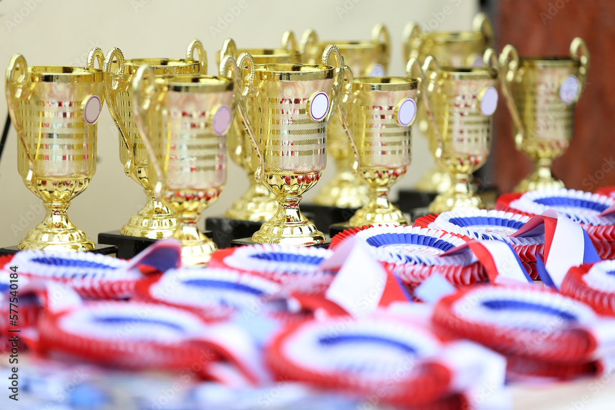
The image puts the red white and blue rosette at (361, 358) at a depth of 75.3 centimeters.
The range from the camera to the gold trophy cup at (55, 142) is 99.9 centimeters.
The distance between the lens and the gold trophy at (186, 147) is 93.8 centimeters.
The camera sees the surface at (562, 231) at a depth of 96.6 centimeters.
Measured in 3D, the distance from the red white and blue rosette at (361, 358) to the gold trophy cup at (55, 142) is 36.5 centimeters.
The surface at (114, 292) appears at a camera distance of 86.4 centimeters.
